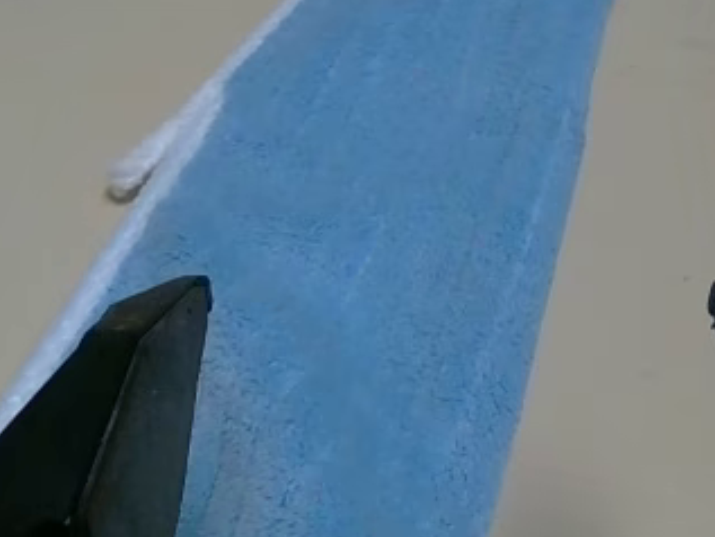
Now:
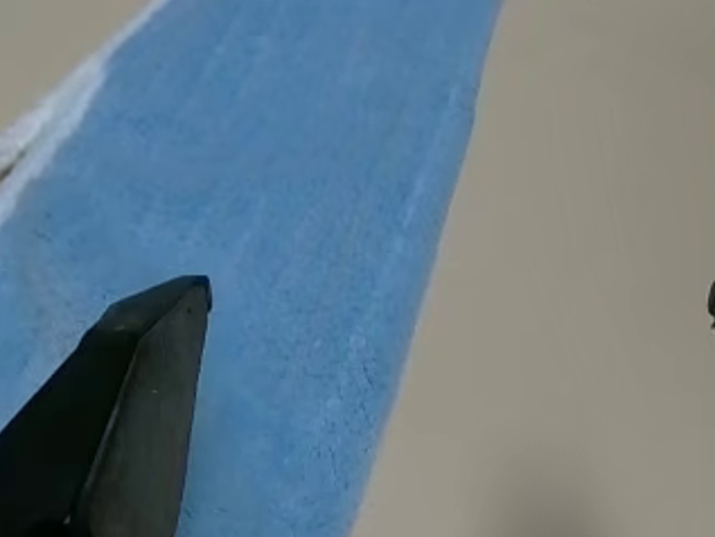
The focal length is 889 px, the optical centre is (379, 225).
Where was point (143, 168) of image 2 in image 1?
[266, 190]
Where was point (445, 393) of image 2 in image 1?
[570, 419]
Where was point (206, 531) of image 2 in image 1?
out of view
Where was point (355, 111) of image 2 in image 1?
[468, 135]
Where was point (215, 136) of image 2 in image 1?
[334, 159]
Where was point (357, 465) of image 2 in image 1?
[489, 489]
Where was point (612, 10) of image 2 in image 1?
out of view
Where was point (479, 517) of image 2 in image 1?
out of view
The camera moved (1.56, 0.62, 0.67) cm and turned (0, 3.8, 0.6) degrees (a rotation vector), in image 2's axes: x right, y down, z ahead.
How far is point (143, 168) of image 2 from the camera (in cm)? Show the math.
In image 1: (266, 190)
Lens distortion: small
With the camera's turn undone = (266, 190) rotated by (0, -3.8, -0.6) degrees = (205, 191)
Shift in x = 205 - 143 = 62 px
Pixels from centre = 205 - 379 = -174 px
Depth = (focal length × move right - pixels from centre × move ahead) / shift = (889 × 1.56 - (-174) × 0.67) / 62 = (1386.84 - (-116.58)) / 62 = 1503.42 / 62 = 24.2 cm
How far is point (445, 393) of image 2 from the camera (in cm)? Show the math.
In image 1: (570, 419)
Lens distortion: small
With the camera's turn undone = (570, 419) rotated by (0, -3.8, -0.6) degrees = (511, 415)
Shift in x = 511 - 445 = 66 px
Pixels from centre = 511 - 379 = 132 px
Depth = (focal length × move right - pixels from centre × move ahead) / shift = (889 × 1.56 - 132 × 0.67) / 66 = (1386.84 - 88.44) / 66 = 1298.4 / 66 = 19.7 cm
